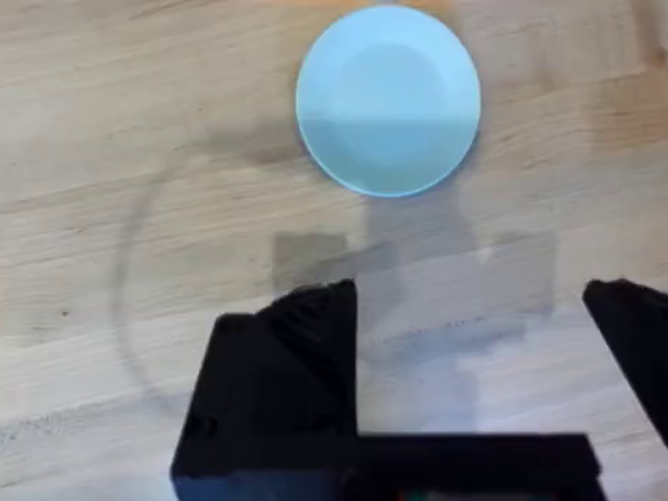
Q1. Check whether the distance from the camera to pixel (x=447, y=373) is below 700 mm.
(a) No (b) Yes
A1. b

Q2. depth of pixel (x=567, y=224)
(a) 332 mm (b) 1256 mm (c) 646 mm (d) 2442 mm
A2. a

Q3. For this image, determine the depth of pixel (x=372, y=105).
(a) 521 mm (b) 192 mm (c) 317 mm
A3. c

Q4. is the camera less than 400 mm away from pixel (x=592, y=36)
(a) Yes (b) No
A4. a

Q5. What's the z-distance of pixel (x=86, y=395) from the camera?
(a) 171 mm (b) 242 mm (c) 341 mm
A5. c

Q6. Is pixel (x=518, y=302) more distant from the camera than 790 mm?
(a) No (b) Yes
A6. a

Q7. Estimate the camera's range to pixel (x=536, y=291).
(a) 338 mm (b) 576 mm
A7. a

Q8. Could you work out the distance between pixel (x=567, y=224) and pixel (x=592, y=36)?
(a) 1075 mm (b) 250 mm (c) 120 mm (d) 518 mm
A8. c

